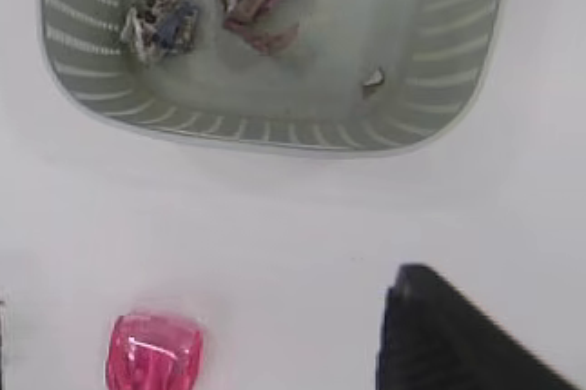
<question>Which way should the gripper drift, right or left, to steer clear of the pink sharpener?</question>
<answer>right</answer>
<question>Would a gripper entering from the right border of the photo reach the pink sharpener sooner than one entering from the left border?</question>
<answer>no</answer>
